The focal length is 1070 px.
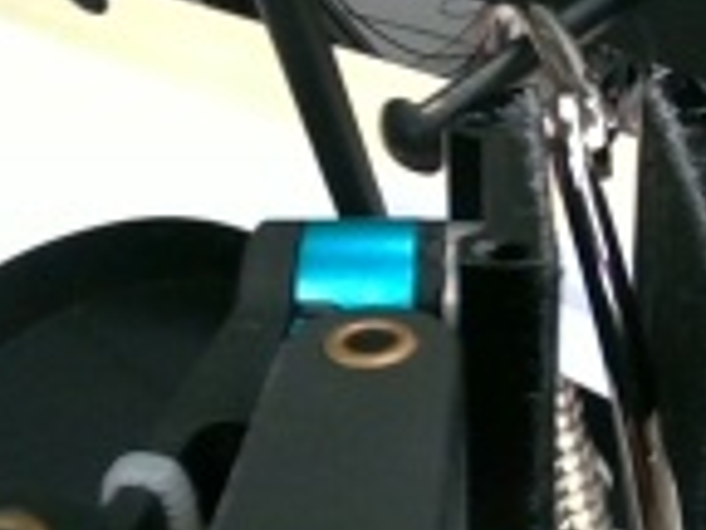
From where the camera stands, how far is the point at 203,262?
0.373 metres

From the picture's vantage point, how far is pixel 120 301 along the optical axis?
1.270ft

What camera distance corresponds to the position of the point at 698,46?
0.419 ft

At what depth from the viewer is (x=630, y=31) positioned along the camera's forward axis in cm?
13.4

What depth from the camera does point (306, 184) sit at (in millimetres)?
416

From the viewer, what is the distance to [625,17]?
0.434ft

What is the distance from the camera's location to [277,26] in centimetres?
22.4
